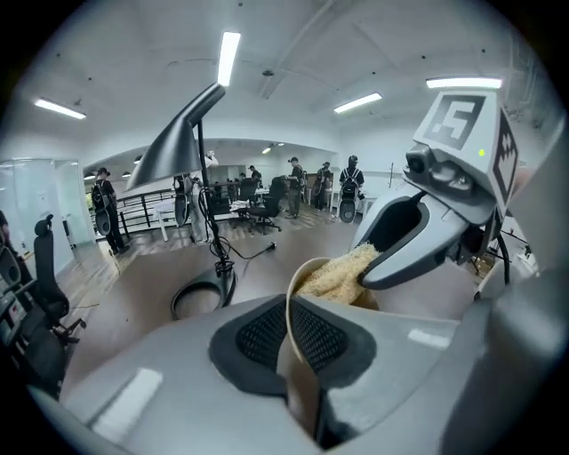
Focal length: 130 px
Operator: Point to a scrubber, then give the depth in cm.
Robot: 338,274, 11 cm
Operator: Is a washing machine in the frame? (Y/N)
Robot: N
Operator: Which is farther out, the spot at pixel 175,297 or the spot at pixel 243,165?
Robot: spot at pixel 243,165
Operator: What depth does the camera see the spot at pixel 172,160 at (cm)? Digits only.
Robot: 17
